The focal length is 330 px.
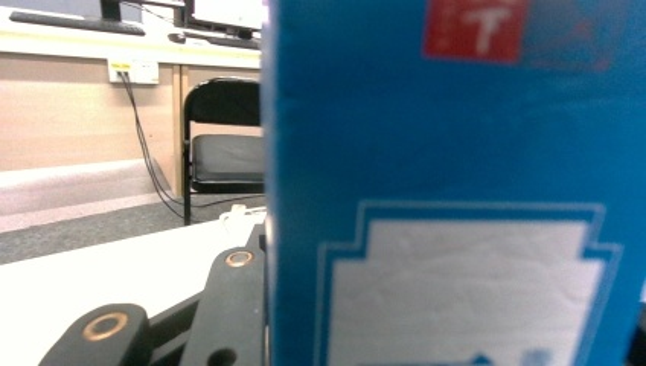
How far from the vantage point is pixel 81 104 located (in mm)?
1196

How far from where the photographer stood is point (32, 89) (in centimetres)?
109.9

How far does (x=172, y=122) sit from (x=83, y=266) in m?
1.12

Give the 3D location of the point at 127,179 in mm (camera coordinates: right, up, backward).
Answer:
(-851, 14, -1435)

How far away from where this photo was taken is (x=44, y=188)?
1.28 metres

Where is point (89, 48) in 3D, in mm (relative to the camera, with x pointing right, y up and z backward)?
(-809, 468, -1137)

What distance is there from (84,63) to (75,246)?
0.68m

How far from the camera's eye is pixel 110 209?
1.45 metres

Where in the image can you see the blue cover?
(457, 189)

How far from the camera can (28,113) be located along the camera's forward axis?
1.12 metres

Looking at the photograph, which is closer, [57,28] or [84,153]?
[57,28]

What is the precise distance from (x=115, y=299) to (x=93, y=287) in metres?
0.03

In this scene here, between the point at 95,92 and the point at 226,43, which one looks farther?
the point at 226,43

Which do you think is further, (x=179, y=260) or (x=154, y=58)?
(x=154, y=58)

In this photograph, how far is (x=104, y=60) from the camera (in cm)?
117.6

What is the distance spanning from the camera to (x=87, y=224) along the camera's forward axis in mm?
1362

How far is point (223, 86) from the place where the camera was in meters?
0.95

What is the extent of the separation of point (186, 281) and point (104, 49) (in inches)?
44.33
